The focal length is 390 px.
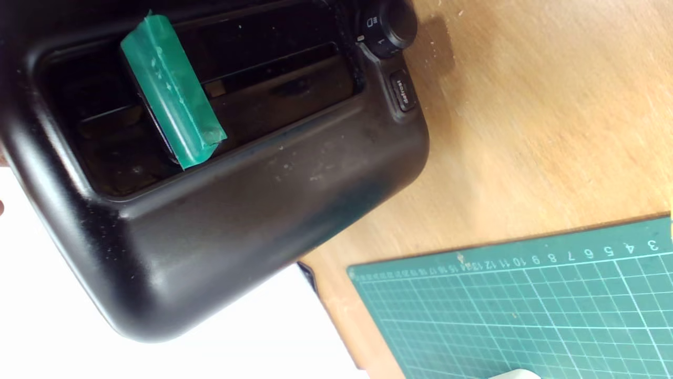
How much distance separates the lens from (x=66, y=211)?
17.3cm

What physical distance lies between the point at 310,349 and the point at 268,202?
476 mm

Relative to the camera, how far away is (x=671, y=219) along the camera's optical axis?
0.24 meters

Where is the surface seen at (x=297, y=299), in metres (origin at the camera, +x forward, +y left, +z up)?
(0.646, 0.046, -0.165)

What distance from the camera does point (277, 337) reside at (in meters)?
0.62

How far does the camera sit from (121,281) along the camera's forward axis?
185mm

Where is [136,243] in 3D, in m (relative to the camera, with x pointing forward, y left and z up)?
(0.181, 0.087, -0.020)

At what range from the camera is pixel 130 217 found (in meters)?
0.18

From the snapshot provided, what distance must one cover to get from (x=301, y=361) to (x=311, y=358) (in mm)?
17

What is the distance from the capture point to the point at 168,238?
0.615 feet

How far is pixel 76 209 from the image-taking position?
174 mm

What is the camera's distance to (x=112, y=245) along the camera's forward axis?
181 mm

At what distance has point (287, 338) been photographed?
62.5cm

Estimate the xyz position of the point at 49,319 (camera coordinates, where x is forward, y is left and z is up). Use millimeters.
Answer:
(532, 376, -163)
